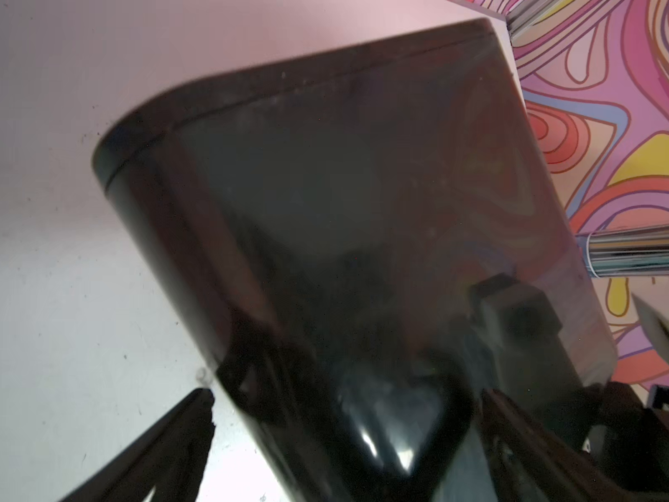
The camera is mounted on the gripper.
For this image, is the camera closer to the spot at pixel (569, 144) or not, when compared with the spot at pixel (596, 474)? Answer: No
Tell me how far into the scene the spot at pixel (381, 169) sits, measured from the camera. I need it in cm. Answer: Roughly 9.9 cm
Please compare the spot at pixel (393, 443) and the spot at pixel (575, 128) and say which is nearer to the camera. Answer: The spot at pixel (393, 443)
Tell me the depth offset from the spot at pixel (162, 457) to the spot at pixel (401, 238). I need it in cm. Answer: Roughly 2.5 cm
Any idea how far the spot at pixel (393, 443) is from the spot at pixel (596, 474) (cm)? Answer: Roughly 4.7 cm
Measure how far the spot at pixel (162, 457) and the spot at pixel (569, 144) are from each other. I need it in cm. Answer: Roughly 70.3 cm
